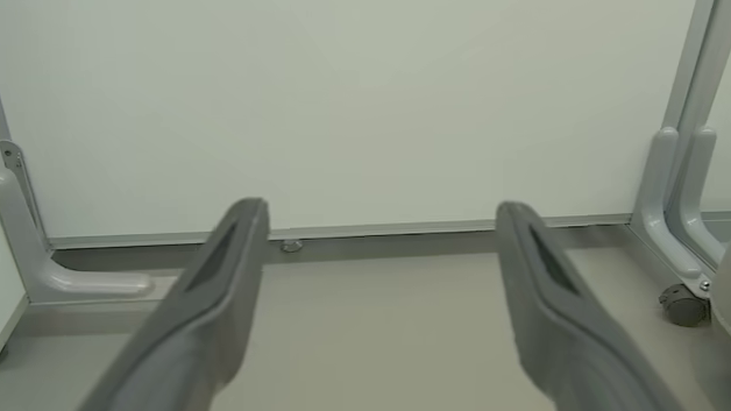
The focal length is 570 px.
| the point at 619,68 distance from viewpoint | 82 centimeters |
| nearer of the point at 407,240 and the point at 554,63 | the point at 554,63 |
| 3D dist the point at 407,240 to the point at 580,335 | 93 centimeters |
